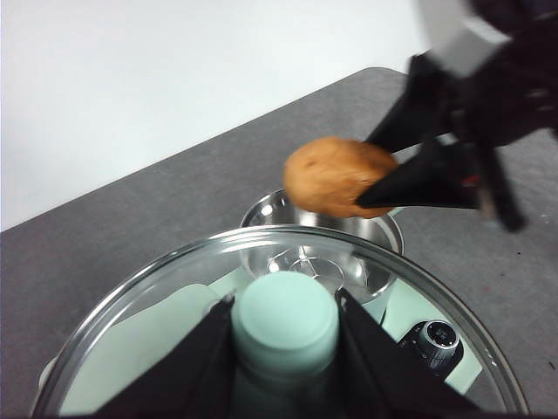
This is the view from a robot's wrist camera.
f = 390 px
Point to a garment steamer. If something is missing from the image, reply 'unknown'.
unknown
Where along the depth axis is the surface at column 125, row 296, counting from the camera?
approximately 6.4 inches
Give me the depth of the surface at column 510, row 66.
approximately 7.8 inches
